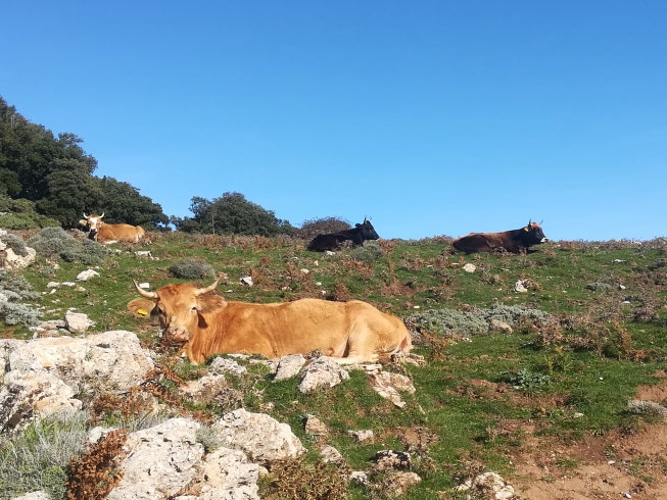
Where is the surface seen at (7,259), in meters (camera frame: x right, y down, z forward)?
(-12.53, 0.38, 21.19)

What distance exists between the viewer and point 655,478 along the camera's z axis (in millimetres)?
7385

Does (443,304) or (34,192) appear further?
(34,192)

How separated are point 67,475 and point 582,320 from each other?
47.8 ft

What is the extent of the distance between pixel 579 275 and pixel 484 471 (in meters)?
20.4

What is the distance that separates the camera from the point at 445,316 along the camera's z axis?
18.2m

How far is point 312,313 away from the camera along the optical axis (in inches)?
478

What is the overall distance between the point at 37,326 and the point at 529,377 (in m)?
12.4

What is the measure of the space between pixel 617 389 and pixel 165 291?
8.54m

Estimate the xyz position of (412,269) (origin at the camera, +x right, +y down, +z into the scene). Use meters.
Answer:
(3.50, 0.89, 25.35)

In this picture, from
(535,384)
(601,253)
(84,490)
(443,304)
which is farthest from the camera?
(601,253)

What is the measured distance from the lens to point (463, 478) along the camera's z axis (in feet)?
22.6

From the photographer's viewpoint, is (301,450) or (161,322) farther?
(161,322)

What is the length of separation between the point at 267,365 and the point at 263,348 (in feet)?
4.99

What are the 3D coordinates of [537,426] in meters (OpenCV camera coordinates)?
(3.22, 2.78, 9.03)

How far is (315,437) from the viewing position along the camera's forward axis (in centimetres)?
783

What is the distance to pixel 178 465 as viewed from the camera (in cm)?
479

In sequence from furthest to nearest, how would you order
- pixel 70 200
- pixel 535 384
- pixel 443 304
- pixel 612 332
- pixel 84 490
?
pixel 70 200 > pixel 443 304 > pixel 612 332 > pixel 535 384 > pixel 84 490

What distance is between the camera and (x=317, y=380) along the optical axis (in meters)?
9.20

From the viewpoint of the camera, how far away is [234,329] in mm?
11709

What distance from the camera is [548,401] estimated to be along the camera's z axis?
1007 cm

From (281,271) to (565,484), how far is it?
17856 millimetres

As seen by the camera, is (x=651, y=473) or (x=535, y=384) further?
(x=535, y=384)
